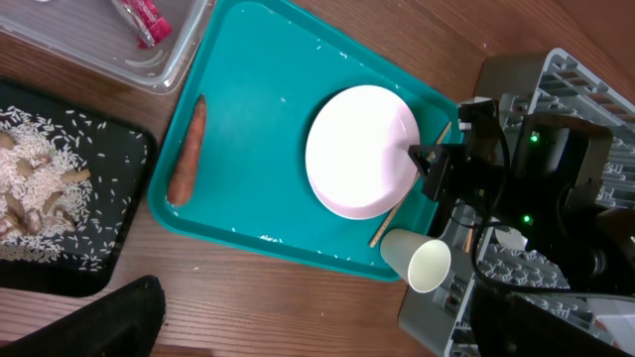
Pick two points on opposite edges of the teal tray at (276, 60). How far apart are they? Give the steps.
Real size ≈ 30.1 cm
Opposite edges: (264, 253), (344, 36)
Size in pixels = sqrt((344 - 264)^2 + (253 - 36)^2) = 231 px
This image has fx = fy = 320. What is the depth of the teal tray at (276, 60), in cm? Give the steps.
Distance = focal length * real size / size in pixels = 320 * 30.1 / 231 = 41.7 cm
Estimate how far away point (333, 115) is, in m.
0.43
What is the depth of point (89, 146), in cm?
33.5
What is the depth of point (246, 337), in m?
0.45
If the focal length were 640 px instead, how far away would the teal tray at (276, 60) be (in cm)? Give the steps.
Distance = focal length * real size / size in pixels = 640 * 30.1 / 231 = 83.4 cm
